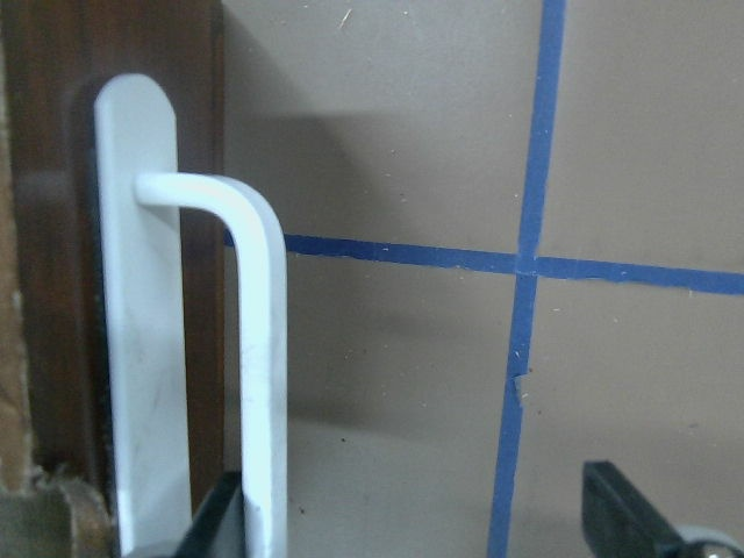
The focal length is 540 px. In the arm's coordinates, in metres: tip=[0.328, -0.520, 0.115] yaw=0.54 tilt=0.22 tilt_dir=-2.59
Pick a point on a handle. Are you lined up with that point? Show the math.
Handle: at (143, 192)
Going straight down, the gripper lands at: (450, 370)
Gap right in the image: about -0.066 m
Gap up in the image: about 0.084 m
Image right, in the arm's axes = (cos(yaw), sin(yaw)) = (cos(0.54), sin(0.54)) = (0.858, 0.514)
Image up, in the arm's axes = (-sin(yaw), cos(yaw)) = (-0.514, 0.858)
Move = gap right * image right + gap up * image up = -0.066 * (0.858, 0.514) + 0.084 * (-0.514, 0.858) = (-0.100, 0.038) m
New position = tip + move = (0.328, -0.520) + (-0.100, 0.038) = (0.228, -0.482) m
Distance to move = sqrt((-0.100)^2 + 0.038^2) = 0.107 m
Lined up (within 0.02 m)? 0.107 >= 0.02, so no
